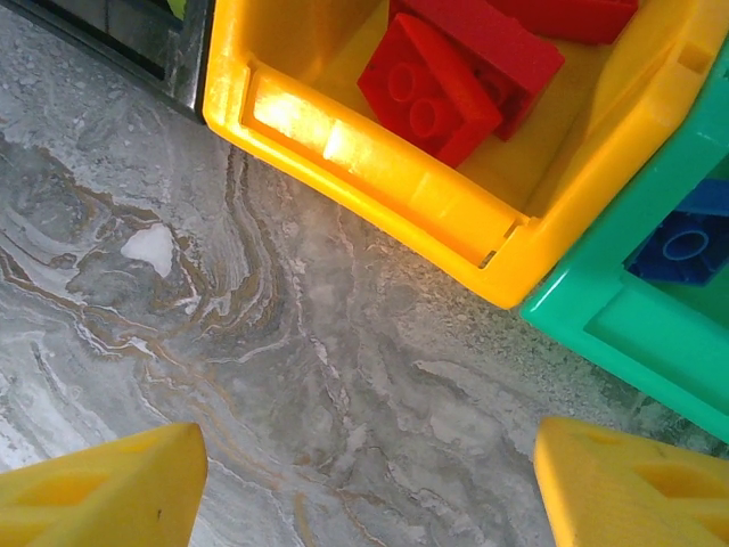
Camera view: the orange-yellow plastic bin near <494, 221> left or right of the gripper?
Should be right.

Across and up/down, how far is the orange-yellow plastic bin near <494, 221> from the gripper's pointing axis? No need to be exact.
Go 0.04 m right and 0.03 m up.

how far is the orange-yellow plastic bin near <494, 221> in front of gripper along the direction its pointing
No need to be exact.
0.05 m forward.

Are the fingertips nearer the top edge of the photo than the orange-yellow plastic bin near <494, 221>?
No.

